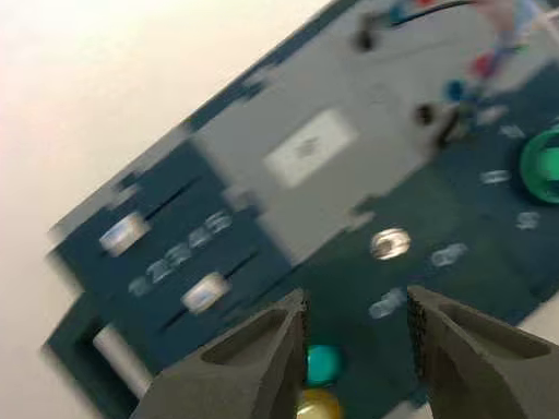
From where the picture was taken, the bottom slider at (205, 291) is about 27.4 cm away.
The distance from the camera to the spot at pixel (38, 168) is 38.9 cm.
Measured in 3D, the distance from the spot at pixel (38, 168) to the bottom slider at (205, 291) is 20.1 cm.
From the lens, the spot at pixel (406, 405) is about 26.6 cm away.
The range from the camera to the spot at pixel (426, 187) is 27.3 cm.
